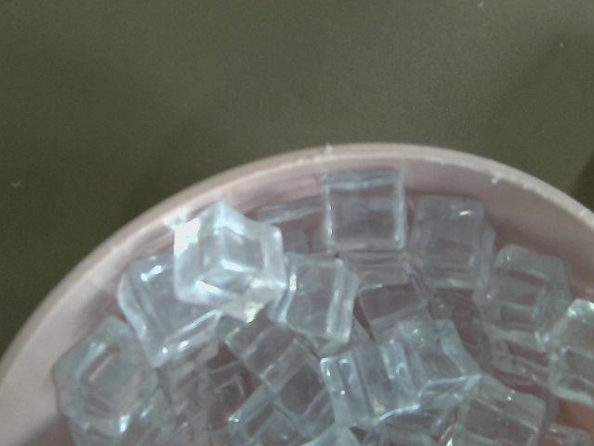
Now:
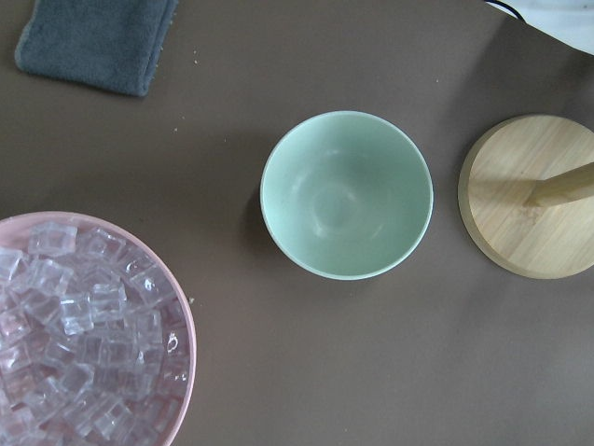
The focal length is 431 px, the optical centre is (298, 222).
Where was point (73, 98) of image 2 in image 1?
out of view
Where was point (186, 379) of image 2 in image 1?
out of view
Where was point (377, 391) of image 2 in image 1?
out of view
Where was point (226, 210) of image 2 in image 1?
[545, 171]
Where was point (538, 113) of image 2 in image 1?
out of view
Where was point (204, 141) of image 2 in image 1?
[525, 34]
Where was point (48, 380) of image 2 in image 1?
out of view
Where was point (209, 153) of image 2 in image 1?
[530, 59]
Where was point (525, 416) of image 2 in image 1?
out of view
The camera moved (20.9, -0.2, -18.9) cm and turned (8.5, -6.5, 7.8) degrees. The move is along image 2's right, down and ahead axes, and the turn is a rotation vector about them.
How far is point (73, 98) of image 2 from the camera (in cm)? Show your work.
Same point in image 1: out of view, so can't triangulate
Depth by eye ≈ 40.2 cm
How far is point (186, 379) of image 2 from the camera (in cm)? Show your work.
Same point in image 1: out of view, so can't triangulate
Depth by eye ≈ 29.0 cm
